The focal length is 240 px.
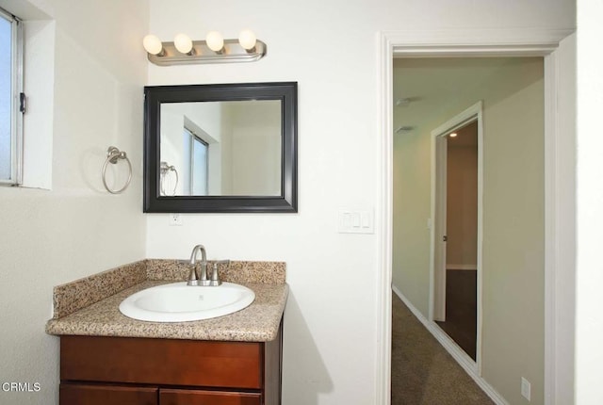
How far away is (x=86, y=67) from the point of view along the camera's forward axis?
3.18 feet

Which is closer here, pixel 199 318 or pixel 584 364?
pixel 584 364

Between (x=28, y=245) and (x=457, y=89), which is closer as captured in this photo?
(x=28, y=245)

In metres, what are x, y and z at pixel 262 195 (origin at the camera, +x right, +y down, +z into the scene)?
(-0.20, -0.04, 1.26)

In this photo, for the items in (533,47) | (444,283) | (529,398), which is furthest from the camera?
(444,283)

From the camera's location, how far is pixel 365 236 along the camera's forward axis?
48.9 inches

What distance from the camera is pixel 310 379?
123 cm

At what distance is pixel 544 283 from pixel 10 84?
8.33 ft

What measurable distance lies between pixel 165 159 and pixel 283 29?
36.3 inches

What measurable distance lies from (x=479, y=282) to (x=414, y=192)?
145 centimetres

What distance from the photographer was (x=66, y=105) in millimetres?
894

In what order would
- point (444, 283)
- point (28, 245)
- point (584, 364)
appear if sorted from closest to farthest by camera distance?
point (584, 364) → point (28, 245) → point (444, 283)

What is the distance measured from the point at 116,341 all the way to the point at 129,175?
0.70 m

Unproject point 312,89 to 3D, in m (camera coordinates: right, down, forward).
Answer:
(0.06, -0.58, 1.26)

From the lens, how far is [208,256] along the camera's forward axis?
1275mm

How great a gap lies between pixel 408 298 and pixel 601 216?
3.42 metres

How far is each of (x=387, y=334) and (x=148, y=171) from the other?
4.89ft

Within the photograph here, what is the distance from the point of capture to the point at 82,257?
953 mm

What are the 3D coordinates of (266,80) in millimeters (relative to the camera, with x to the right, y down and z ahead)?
(-185, -637, 1271)

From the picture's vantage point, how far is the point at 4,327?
713mm

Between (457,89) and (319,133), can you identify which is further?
(457,89)

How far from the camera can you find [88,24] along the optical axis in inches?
38.5

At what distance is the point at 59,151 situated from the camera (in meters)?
0.87
